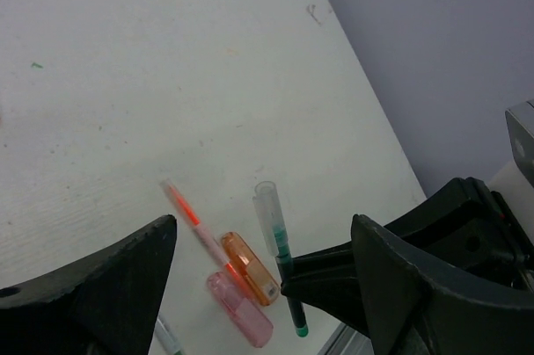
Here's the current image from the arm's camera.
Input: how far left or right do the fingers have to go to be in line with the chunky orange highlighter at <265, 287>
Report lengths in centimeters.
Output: Just about 1.3 centimeters to the left.
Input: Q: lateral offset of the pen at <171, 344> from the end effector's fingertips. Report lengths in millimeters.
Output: Approximately 88 millimeters to the left.
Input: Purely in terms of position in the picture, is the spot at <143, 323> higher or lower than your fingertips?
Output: In the picture, the spot at <143, 323> appears lower than the fingertips.
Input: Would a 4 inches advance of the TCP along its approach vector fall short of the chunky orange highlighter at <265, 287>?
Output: no
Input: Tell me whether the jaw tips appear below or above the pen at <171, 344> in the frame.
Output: In the frame, the jaw tips are above the pen at <171, 344>.
